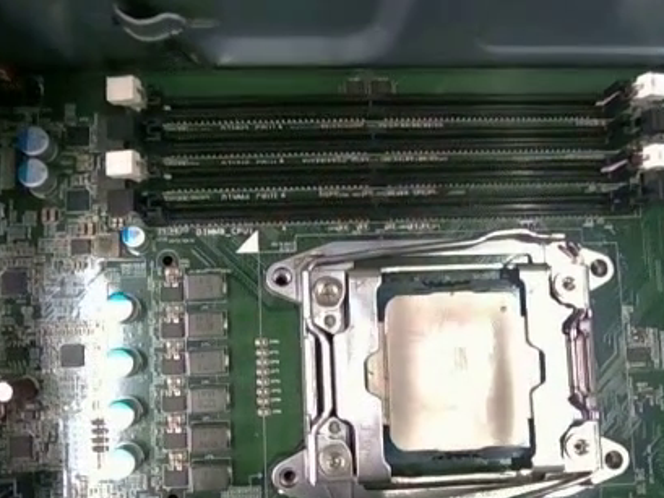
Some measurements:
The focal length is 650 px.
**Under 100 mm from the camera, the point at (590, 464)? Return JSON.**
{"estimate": false}

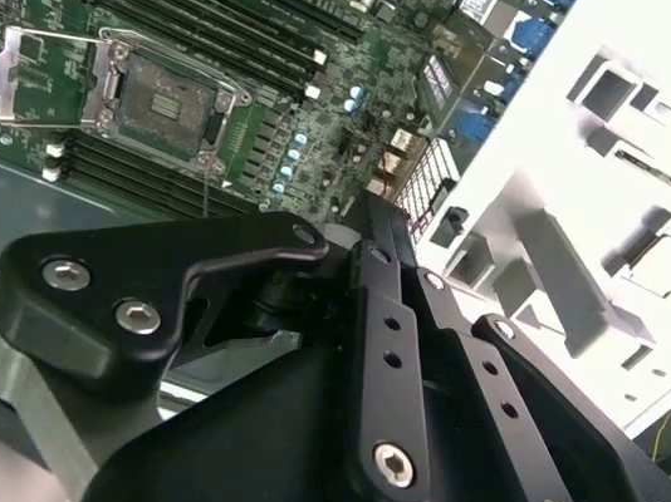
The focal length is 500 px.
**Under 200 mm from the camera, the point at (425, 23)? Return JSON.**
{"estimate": false}

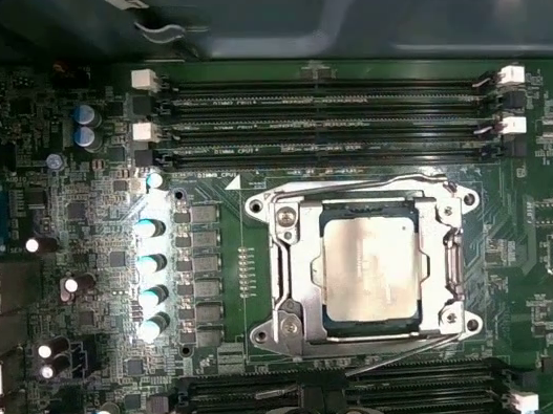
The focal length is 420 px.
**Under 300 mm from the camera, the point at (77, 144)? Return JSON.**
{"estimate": true}

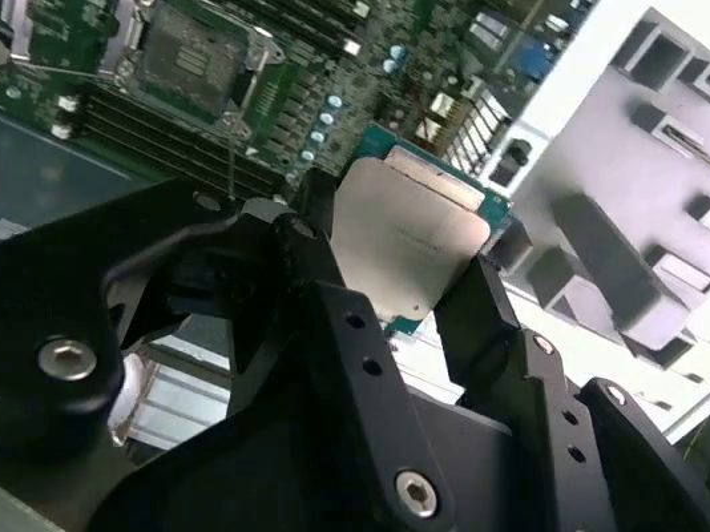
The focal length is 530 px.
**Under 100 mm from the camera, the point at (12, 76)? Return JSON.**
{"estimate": false}

